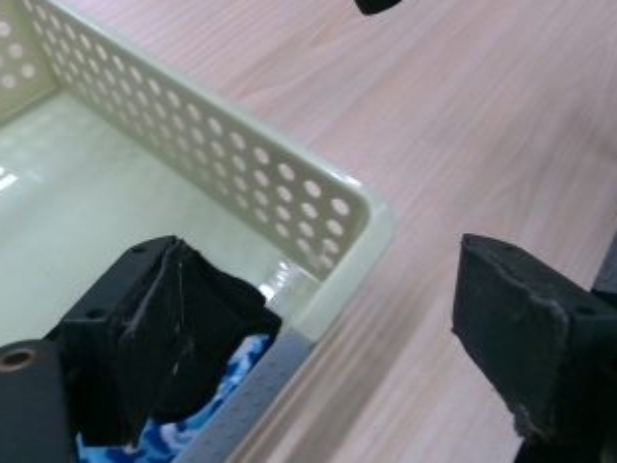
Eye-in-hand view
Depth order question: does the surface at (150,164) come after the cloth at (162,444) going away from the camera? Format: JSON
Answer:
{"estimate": true}
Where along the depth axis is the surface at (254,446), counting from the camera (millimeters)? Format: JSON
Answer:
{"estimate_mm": 198}
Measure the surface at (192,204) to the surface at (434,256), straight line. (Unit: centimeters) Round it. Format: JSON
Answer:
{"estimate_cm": 15}
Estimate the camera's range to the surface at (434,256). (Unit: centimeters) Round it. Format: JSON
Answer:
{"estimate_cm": 26}
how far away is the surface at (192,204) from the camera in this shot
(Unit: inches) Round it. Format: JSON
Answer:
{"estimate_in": 10}
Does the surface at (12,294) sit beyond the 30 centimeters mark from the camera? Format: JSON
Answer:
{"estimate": false}
